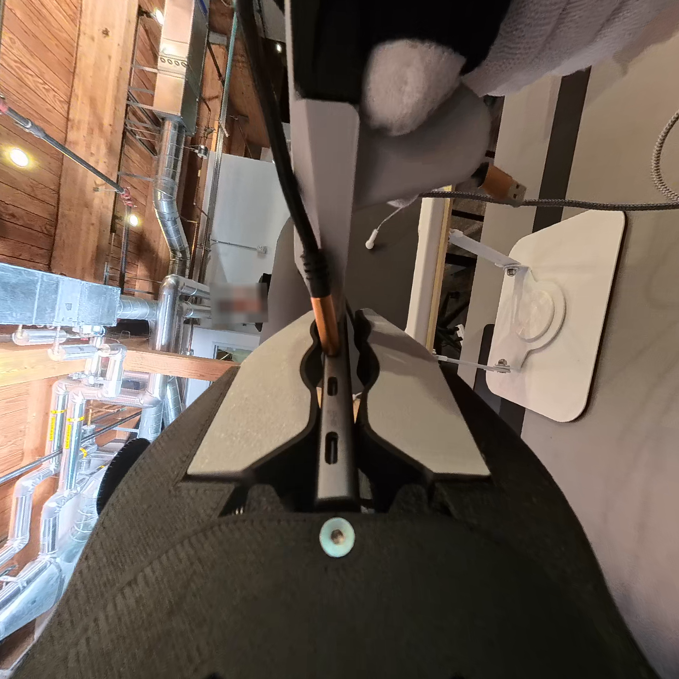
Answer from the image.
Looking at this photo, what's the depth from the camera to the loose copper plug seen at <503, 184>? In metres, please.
About 0.14 metres.
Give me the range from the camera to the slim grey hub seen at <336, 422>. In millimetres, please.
About 72 millimetres.
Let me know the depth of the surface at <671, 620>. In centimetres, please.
About 20 centimetres.
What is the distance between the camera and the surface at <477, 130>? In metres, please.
About 0.08 metres.
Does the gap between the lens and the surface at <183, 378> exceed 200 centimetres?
Yes.
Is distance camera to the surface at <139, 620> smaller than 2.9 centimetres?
No.
